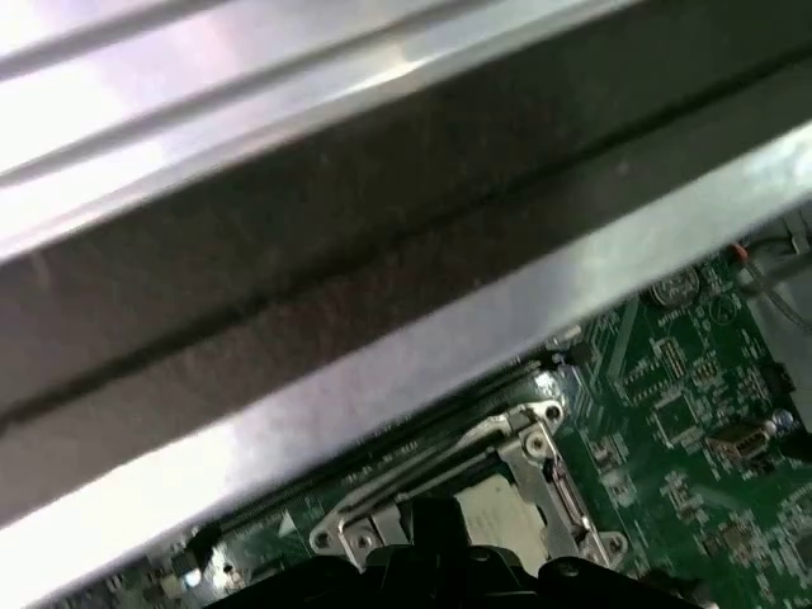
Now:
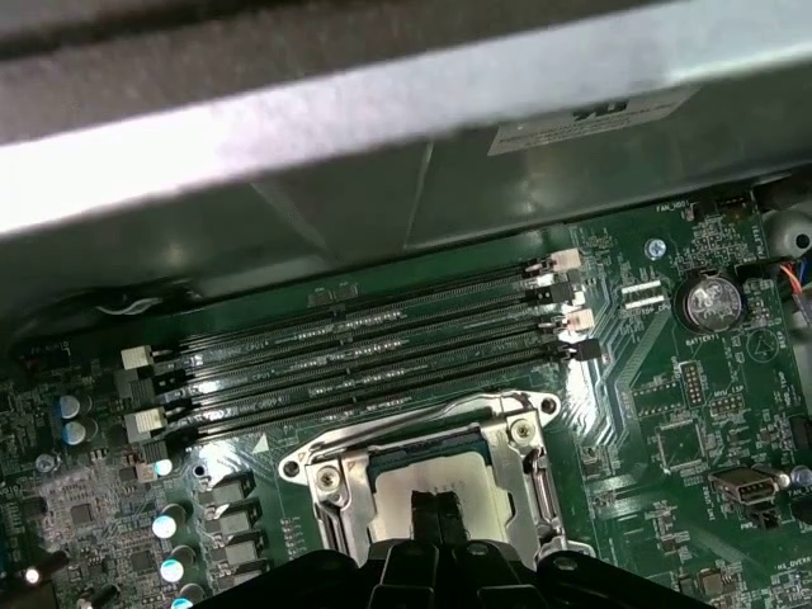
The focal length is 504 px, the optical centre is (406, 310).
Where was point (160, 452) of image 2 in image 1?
[189, 562]
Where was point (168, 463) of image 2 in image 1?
[197, 573]
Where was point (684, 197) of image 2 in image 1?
hidden
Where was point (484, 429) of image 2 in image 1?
[500, 451]
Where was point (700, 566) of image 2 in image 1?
[718, 524]
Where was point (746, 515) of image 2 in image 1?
[746, 466]
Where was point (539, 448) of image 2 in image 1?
[554, 455]
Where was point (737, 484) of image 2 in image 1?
[734, 441]
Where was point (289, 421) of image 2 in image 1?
[310, 493]
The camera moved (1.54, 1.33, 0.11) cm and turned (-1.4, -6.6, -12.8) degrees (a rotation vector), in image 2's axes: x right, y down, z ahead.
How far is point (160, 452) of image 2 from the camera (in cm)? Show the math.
Match in image 1: (189, 562)
Lens distortion: small
With the camera's turn undone = (189, 562) rotated by (1.4, 6.6, 12.8) degrees = (211, 491)
Shift in x = 211 - 160 = 51 px
Pixels from centre = 211 - 406 = -195 px
Depth = (focal length · move right - pixels from centre · move ahead) / shift = (504 · 1.54 - (-195) · 0.11) / 51 = (776.16 - (-21.45)) / 51 = 797.61 / 51 = 15.6 cm
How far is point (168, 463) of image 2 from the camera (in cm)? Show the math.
Match in image 1: (197, 573)
Lens distortion: small
With the camera's turn undone = (197, 573) rotated by (1.4, 6.6, 12.8) degrees = (216, 503)
Shift in x = 216 - 168 = 48 px
Pixels from centre = 216 - 406 = -190 px
Depth = (focal length · move right - pixels from centre · move ahead) / shift = (504 · 1.54 - (-190) · 0.11) / 48 = (776.16 - (-20.9)) / 48 = 797.06 / 48 = 16.6 cm
